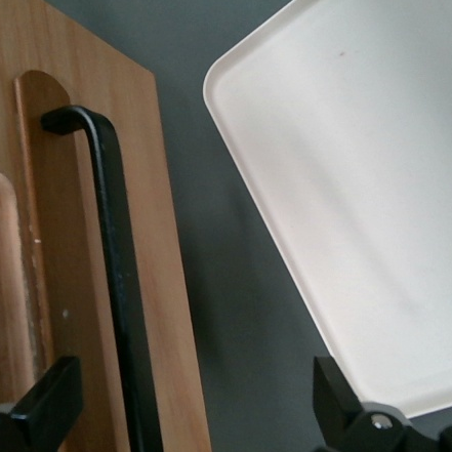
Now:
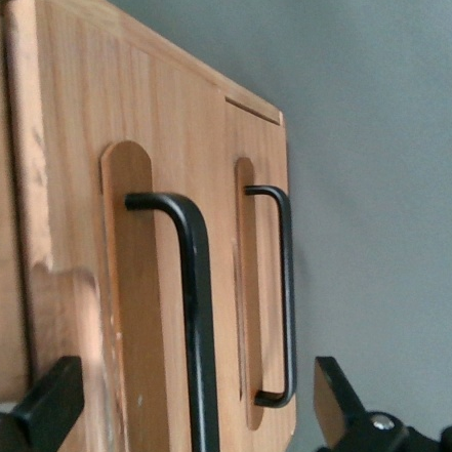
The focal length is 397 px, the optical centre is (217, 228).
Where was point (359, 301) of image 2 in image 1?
hidden
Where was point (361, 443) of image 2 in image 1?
on the gripper
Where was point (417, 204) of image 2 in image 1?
hidden
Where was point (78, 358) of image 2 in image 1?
on the gripper
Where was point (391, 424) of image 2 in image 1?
on the gripper
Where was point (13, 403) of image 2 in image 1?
on the gripper
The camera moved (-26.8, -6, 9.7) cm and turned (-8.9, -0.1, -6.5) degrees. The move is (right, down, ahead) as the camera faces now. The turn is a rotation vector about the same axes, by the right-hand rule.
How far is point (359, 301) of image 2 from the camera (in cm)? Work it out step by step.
Match in image 1: hidden, so can't triangulate
Depth by eye ≈ 38.7 cm
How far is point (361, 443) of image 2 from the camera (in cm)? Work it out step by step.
Match in image 1: it moves with the camera, so can't triangulate
Depth by eye ≈ 8.5 cm
